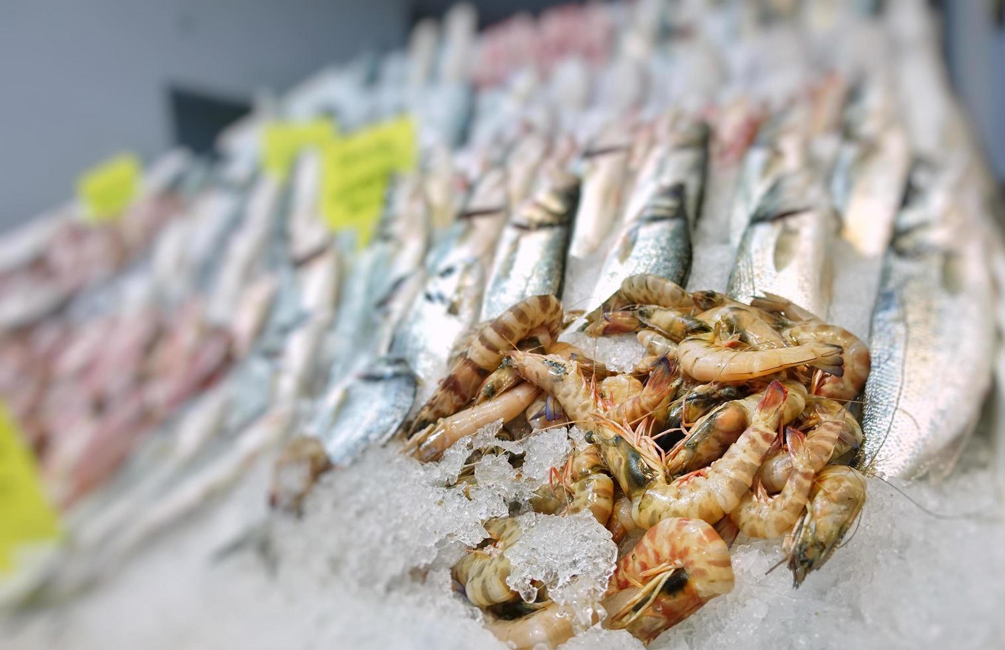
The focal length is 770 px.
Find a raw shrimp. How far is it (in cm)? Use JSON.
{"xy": [702, 482], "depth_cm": 40.2}
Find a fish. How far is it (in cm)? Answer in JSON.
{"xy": [929, 345], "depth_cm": 54.7}
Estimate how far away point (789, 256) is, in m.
0.57
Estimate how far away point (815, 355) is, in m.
0.41
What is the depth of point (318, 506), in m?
0.57
